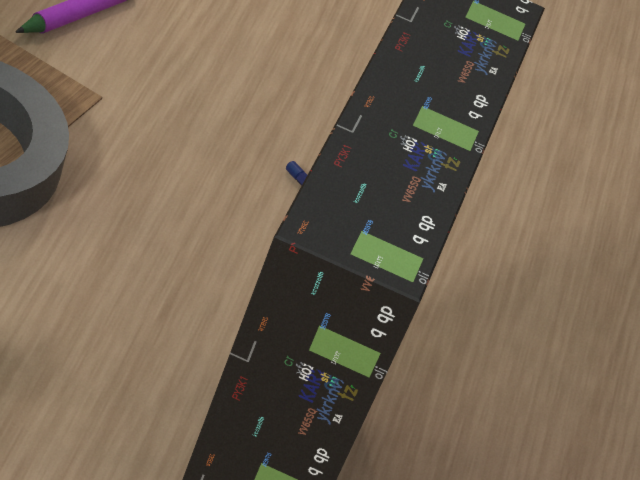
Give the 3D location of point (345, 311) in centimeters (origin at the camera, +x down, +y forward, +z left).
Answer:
(2.5, 63.2, -0.9)

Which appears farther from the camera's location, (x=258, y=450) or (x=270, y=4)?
(x=270, y=4)

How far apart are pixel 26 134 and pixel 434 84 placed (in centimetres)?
36.2

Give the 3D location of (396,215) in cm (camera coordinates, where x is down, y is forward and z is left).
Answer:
(-0.9, 64.6, -2.7)

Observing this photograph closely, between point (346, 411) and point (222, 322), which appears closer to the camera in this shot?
point (346, 411)

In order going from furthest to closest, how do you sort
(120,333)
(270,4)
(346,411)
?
(270,4) > (120,333) > (346,411)

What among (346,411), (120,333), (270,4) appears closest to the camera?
(346,411)

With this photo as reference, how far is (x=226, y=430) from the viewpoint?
27.12 inches

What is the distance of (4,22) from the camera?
108.6cm

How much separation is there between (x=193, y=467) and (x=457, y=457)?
0.267m

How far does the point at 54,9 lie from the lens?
108.7 cm

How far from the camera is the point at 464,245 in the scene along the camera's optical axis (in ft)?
3.484

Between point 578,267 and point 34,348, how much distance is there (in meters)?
0.340

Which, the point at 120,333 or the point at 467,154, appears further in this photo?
the point at 120,333

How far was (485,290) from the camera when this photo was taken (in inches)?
40.95

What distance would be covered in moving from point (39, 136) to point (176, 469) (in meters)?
0.212

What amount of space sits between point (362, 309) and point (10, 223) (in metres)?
0.385

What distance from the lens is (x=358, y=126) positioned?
67.5cm

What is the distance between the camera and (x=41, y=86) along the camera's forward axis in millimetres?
1016

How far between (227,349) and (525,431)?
165 millimetres

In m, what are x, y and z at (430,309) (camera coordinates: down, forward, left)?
(0.039, 1.016, -0.062)

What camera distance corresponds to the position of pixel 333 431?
26.41 inches

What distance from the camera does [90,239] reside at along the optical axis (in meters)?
0.980
